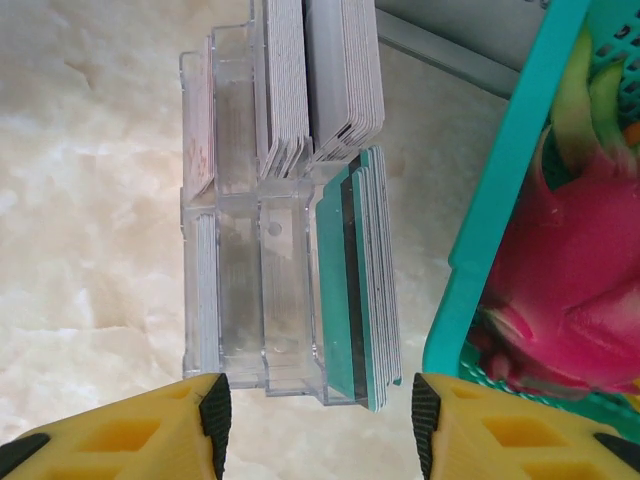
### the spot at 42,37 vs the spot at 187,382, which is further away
spot at 42,37

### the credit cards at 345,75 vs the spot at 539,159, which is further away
spot at 539,159

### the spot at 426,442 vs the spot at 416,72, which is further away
spot at 416,72

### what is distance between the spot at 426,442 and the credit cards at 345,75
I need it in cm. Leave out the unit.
12

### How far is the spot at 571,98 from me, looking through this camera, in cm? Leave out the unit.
22

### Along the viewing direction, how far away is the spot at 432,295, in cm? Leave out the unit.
26

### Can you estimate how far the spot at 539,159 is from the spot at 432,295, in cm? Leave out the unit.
10

